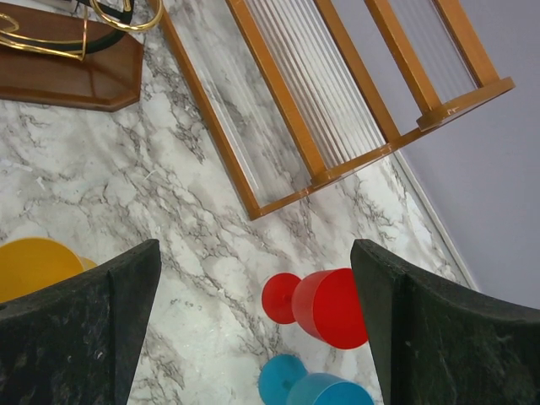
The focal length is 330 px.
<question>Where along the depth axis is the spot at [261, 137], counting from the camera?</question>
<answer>54.2 cm</answer>
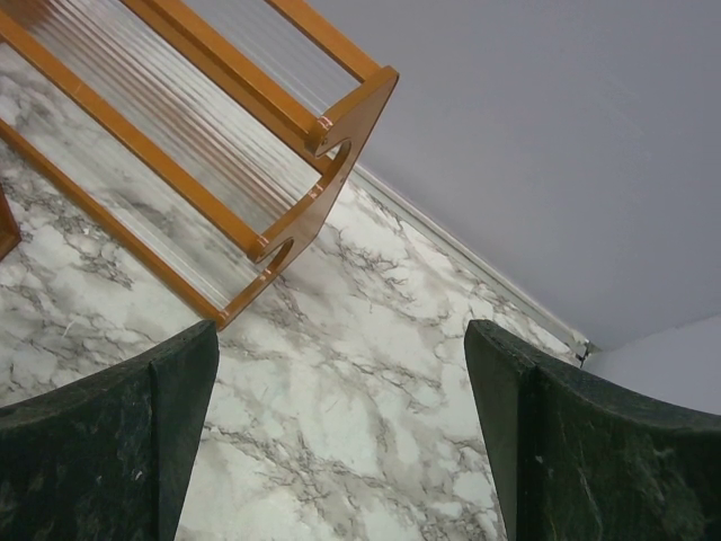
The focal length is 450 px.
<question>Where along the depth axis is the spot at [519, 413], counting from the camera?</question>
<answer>10.1 cm</answer>
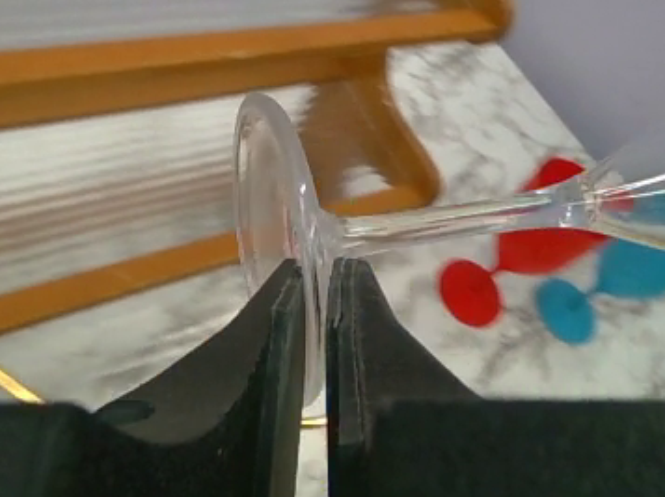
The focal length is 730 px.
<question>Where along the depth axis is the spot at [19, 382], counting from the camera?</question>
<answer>50.9 cm</answer>
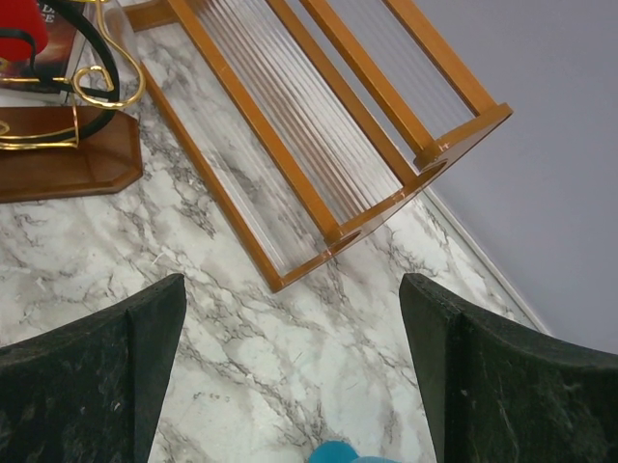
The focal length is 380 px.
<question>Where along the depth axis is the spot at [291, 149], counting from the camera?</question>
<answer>61.0 cm</answer>
